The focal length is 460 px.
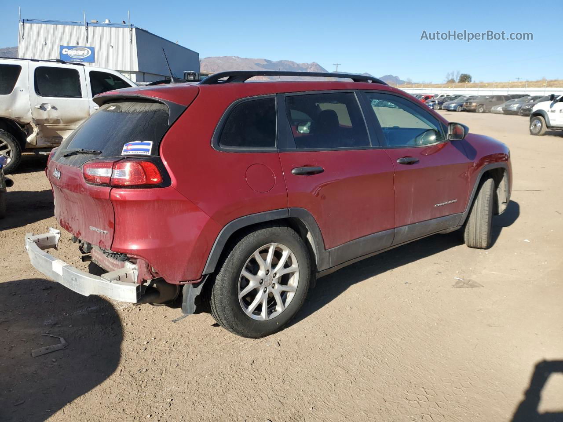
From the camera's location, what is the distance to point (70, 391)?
279cm

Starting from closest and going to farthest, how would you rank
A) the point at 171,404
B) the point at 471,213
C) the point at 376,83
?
the point at 171,404 → the point at 376,83 → the point at 471,213

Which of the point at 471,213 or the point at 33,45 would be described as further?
the point at 33,45

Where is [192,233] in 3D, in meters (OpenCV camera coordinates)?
(-0.55, 0.14, 2.86)

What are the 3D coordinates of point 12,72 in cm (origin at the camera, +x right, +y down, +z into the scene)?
(-503, -258, 864)

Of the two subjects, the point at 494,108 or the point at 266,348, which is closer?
the point at 266,348

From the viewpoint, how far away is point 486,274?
15.1ft

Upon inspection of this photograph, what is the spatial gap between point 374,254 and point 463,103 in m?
39.7

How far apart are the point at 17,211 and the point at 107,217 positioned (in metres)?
4.52

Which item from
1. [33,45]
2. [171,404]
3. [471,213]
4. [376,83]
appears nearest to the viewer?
[171,404]

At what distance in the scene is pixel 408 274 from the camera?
15.0 ft

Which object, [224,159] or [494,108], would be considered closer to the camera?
[224,159]

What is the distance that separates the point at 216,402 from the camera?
2.73 m

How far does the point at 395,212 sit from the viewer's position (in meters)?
4.04

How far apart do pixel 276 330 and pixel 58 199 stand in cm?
191

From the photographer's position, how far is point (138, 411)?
2.64 meters

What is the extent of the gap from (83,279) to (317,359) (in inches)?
63.5

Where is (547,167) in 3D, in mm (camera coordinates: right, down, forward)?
(5968, -982, 10398)

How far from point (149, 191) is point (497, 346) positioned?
2.63m

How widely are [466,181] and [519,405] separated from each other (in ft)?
8.24

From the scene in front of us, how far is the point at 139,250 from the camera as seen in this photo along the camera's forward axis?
2795 millimetres

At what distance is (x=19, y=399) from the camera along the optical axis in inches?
106

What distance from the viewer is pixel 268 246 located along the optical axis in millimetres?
3254
